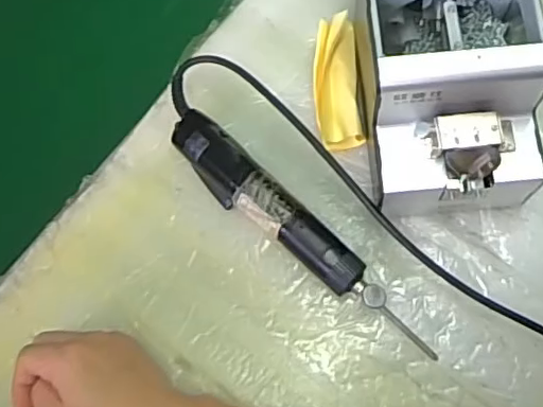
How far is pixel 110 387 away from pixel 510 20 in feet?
1.316

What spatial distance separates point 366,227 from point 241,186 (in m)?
0.113

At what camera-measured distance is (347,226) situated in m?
0.525

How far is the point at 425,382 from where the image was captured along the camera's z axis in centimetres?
48.1

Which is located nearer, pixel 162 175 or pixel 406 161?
pixel 406 161

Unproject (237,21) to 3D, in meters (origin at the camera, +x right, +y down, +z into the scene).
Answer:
(-0.032, -0.176, 0.586)

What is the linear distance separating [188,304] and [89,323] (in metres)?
0.080

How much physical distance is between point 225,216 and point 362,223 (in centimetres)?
11.6

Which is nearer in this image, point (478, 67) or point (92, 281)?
point (478, 67)

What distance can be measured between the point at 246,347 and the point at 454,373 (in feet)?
0.536

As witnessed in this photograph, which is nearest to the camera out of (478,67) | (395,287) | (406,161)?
(478,67)

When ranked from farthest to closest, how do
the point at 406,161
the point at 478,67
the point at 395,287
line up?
the point at 395,287
the point at 406,161
the point at 478,67

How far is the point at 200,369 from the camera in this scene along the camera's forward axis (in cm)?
50.3

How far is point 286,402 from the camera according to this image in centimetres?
48.7

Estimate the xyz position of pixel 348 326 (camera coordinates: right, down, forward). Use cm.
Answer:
(6.3, 9.7, 49.9)

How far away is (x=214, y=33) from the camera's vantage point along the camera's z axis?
22.83 inches

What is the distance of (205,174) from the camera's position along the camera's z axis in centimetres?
53.0

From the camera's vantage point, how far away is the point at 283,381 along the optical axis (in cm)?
49.3

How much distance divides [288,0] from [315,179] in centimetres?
18.8

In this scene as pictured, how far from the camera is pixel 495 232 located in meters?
0.507

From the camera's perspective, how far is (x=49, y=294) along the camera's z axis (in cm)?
53.4

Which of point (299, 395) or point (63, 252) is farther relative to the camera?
point (63, 252)

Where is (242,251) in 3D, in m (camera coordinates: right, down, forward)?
(-0.022, 0.038, 0.522)
